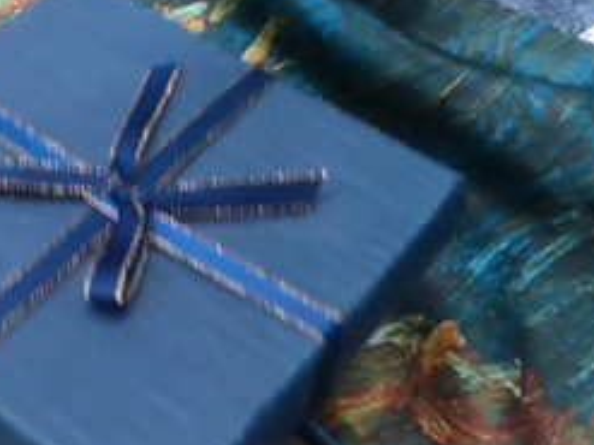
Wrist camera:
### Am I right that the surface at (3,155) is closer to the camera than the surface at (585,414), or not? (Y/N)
Y

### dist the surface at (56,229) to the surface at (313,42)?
137 millimeters

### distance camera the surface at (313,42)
389 millimeters

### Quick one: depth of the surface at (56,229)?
293 millimeters

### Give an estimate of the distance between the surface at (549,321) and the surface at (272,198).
143 millimeters

